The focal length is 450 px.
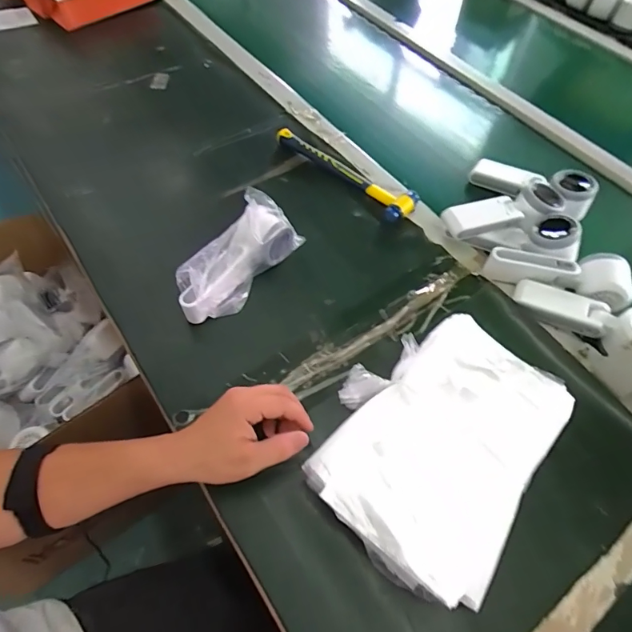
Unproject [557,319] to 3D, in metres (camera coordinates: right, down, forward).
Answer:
(0.287, 0.004, 0.533)

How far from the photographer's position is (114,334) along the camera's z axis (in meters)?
0.709

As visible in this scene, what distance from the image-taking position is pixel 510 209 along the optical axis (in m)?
0.593

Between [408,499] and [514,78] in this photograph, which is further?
[514,78]

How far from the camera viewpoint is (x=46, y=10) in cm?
87.0

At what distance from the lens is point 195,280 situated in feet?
1.595

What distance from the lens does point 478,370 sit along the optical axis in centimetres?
44.1

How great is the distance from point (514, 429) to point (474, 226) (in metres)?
0.276

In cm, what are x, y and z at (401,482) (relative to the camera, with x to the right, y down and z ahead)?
(7.5, 14.5, 39.3)

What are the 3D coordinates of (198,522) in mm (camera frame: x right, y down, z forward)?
(-290, 509, 1107)

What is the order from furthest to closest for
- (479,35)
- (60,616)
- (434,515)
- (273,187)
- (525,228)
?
(479,35), (273,187), (525,228), (60,616), (434,515)

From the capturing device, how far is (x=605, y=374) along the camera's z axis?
0.486m

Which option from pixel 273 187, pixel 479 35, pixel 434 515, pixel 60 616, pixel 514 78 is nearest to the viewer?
pixel 434 515

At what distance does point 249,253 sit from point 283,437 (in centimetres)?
22.6

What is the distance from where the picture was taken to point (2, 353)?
2.169 ft

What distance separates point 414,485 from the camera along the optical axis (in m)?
0.393

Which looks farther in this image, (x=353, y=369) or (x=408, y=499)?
(x=353, y=369)

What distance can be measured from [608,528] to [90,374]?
696 mm

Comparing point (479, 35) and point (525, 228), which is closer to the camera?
point (525, 228)

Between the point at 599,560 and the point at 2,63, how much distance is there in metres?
1.160

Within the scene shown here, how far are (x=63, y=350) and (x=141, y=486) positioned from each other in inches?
16.05

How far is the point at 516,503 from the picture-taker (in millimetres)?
395

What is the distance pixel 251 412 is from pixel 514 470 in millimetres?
243
